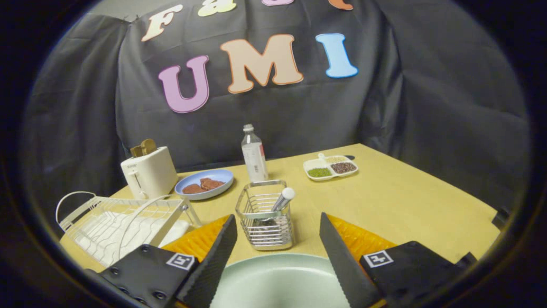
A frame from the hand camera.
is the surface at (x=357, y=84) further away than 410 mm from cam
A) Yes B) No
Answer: A
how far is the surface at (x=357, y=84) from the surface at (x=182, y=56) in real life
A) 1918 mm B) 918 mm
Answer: B
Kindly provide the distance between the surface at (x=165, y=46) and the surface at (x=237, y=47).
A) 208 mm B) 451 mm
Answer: B
